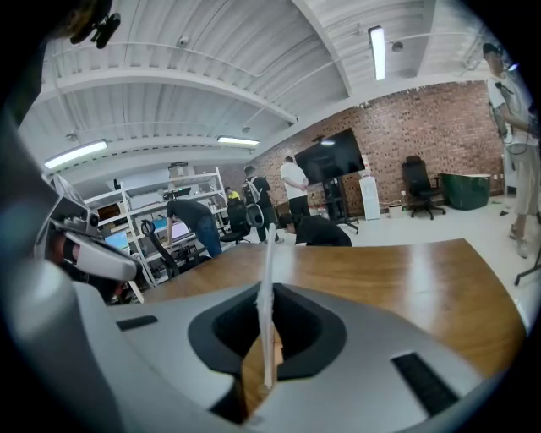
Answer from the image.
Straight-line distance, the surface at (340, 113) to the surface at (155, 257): 4.77 metres.
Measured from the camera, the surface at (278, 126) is 3.25 metres away.
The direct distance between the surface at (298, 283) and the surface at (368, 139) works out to 3.18 metres.
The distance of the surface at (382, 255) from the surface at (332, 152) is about 2.16 metres.
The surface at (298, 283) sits 0.30 metres from the camera.
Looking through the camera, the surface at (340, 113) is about 2.22 metres away.
